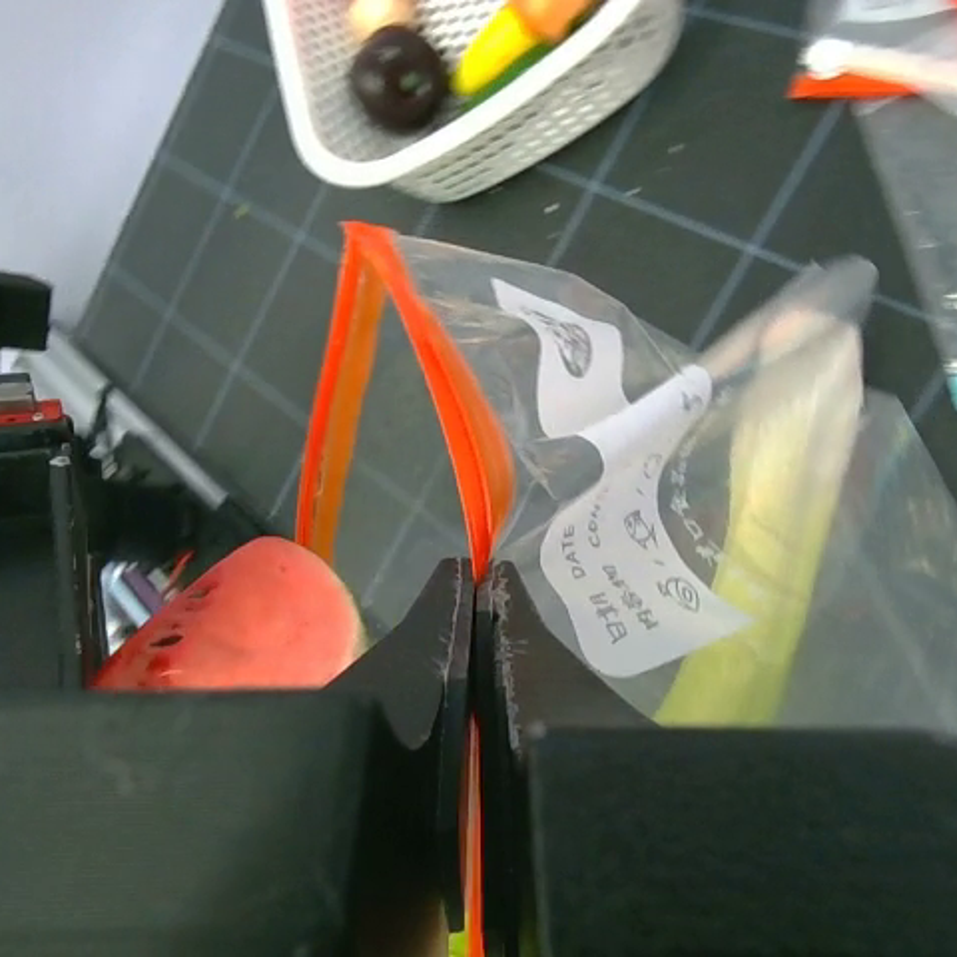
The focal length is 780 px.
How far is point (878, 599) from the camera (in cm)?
34.6
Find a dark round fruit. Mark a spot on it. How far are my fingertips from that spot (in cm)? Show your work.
Where the fingertips would meet: pixel (477, 572), depth ≈ 14.9 cm
Dark round fruit: pixel (397, 68), depth ≈ 45.9 cm
Forward = object depth - fingertip depth = 45.9 - 14.9 = 31.0 cm
Right of the fingertips ≈ -5.3 cm
Down from the fingertips ≈ -26.0 cm
Straight-line distance = √(forward² + right² + down²) = √(31.0² + (-5.3)² + (-26.0)²) = 40.8 cm
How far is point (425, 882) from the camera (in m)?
0.065
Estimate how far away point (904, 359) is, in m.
0.352
